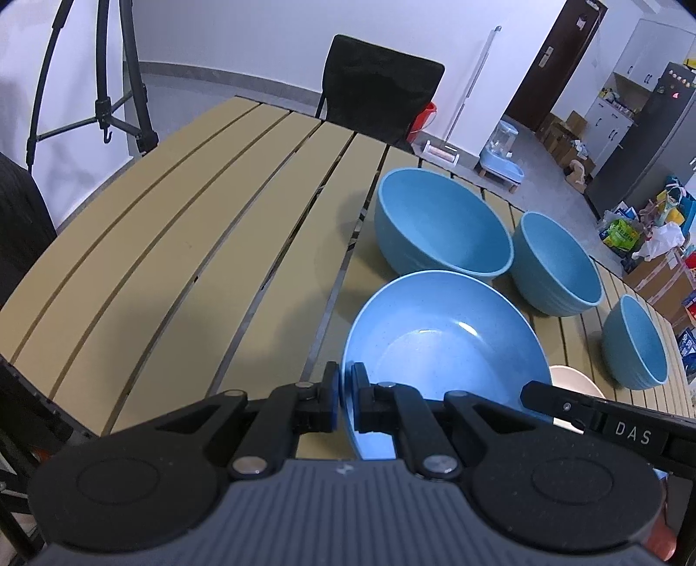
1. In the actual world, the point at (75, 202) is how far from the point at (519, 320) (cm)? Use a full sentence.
Measured in 3D, the distance from the point at (75, 202) to the point at (519, 320) is 111.6 cm.
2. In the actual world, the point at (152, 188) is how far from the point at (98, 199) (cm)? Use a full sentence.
Measured in 3D, the distance from the point at (152, 188) to the point at (98, 199) is 6.8 cm.
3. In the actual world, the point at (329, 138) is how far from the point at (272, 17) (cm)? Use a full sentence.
Measured in 3D, the distance from the point at (329, 138) to the point at (272, 17) is 154.7 cm.
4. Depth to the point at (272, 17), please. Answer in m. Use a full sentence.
The point at (272, 17) sits 1.275 m from the camera.
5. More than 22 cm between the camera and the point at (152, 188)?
yes
